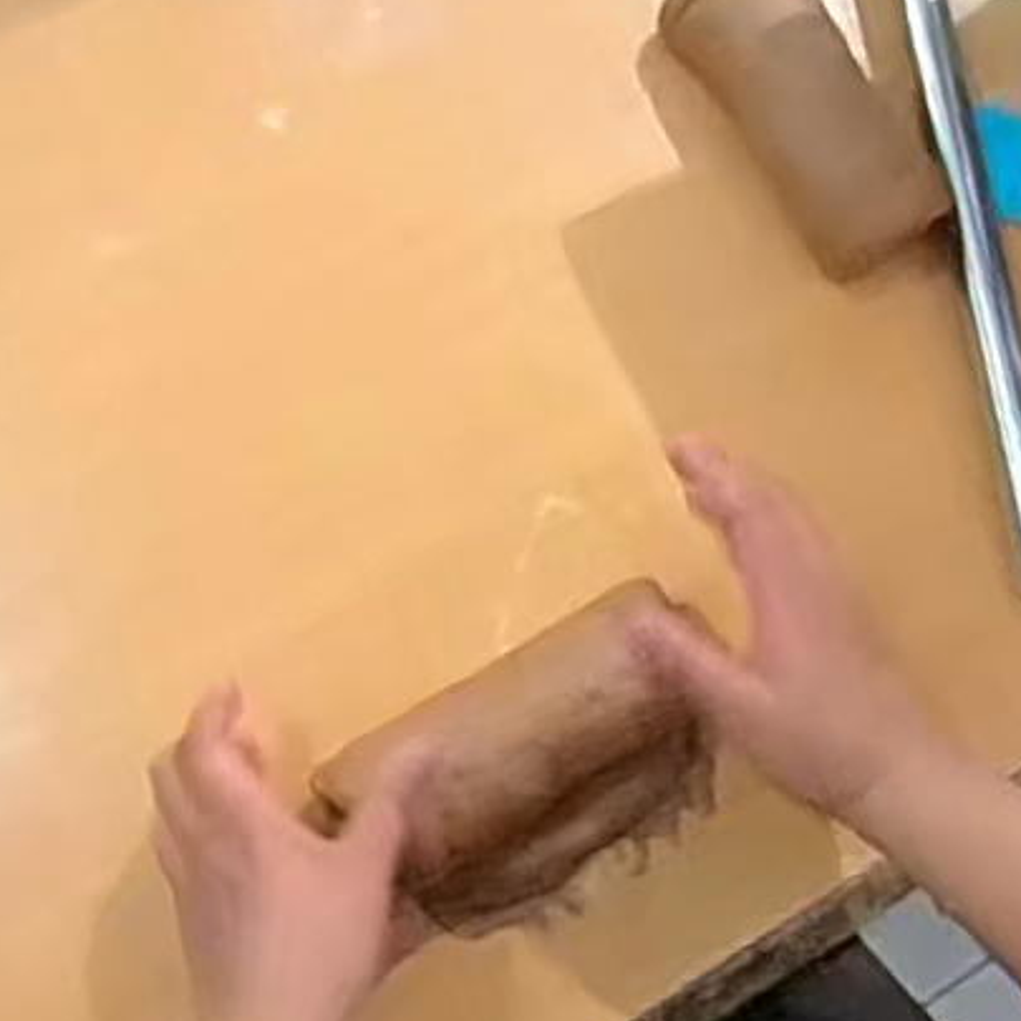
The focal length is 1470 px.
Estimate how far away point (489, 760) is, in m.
0.540
